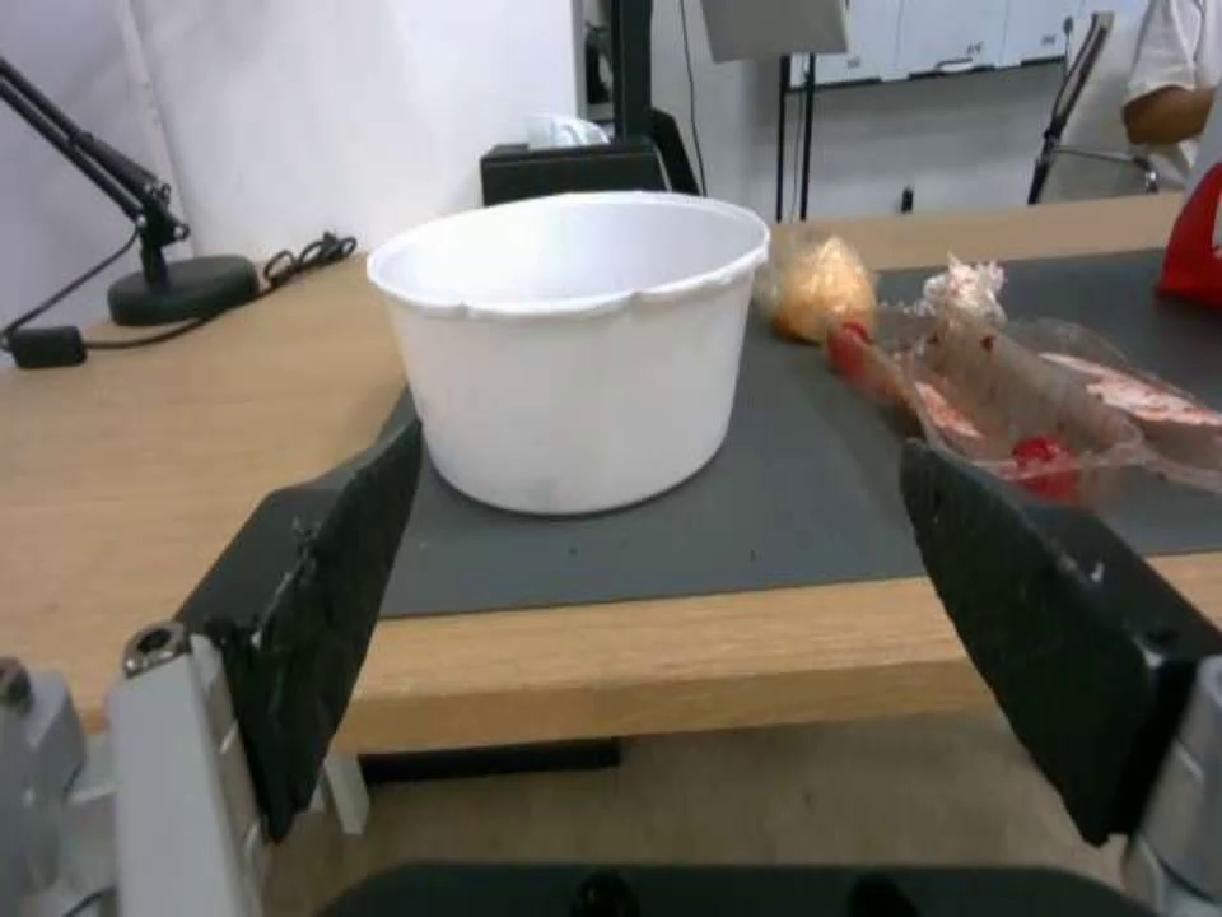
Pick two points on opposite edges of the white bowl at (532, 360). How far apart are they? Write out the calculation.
Physical size ≈ 18.1 cm
Endpoints: (410, 381), (744, 325)
Size in the image = sqrt((744 - 410)^2 + (381 - 325)^2) = 339 px
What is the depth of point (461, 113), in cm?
79.9
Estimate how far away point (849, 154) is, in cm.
295.9
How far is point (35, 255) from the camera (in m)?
0.801
